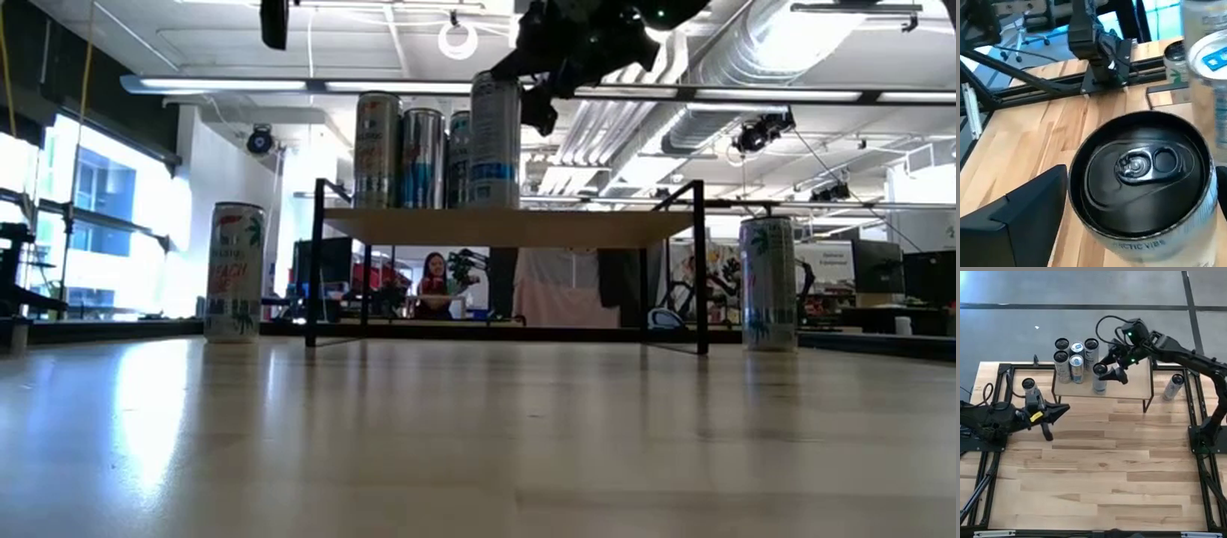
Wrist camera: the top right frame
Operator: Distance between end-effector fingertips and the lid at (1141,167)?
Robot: approx. 1.8 centimetres
